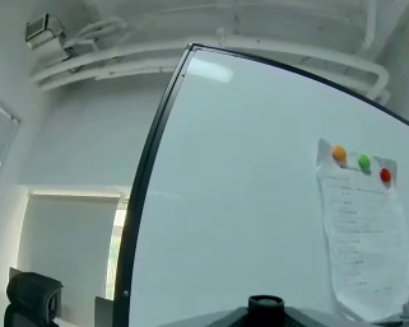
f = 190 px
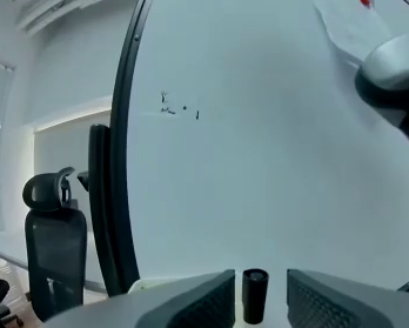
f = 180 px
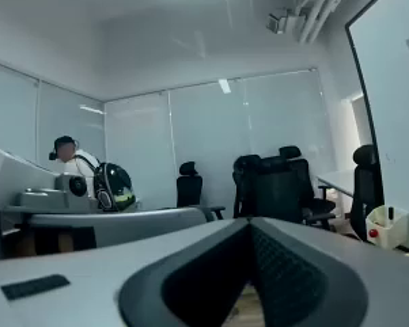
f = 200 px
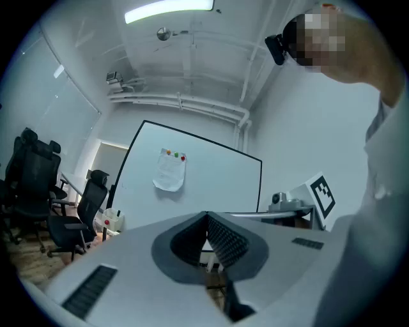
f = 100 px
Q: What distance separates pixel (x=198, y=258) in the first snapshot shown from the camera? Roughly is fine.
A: Around 21 cm.
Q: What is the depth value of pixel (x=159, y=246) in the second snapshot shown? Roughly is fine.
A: Depth: 19 cm.
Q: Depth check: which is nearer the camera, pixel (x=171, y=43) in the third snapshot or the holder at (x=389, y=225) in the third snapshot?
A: The holder at (x=389, y=225) in the third snapshot is closer to the camera.
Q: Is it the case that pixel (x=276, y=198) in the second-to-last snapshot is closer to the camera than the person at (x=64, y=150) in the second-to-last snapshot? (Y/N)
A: N
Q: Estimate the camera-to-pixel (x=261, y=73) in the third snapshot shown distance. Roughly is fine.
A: It's about 274 cm away.
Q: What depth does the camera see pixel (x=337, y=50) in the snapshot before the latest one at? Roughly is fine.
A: It's about 220 cm away.
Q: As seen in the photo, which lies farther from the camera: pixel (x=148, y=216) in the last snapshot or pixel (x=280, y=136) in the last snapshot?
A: The farther one is pixel (x=280, y=136) in the last snapshot.
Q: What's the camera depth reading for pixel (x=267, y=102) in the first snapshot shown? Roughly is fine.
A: That's 34 cm.
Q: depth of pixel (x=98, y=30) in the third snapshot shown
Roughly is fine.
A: Close to 303 cm.
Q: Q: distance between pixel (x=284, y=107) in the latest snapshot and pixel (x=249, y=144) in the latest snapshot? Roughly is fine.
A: Just about 94 cm.
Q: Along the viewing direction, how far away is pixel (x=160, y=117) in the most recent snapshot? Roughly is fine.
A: Close to 188 cm.
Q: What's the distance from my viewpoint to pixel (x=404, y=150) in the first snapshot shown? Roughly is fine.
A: That's 31 cm.
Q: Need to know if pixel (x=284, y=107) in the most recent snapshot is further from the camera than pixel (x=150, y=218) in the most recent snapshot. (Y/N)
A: Y
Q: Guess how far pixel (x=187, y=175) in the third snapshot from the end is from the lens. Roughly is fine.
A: Depth: 19 cm.
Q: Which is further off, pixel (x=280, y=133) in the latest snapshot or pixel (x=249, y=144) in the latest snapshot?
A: I think pixel (x=249, y=144) in the latest snapshot.
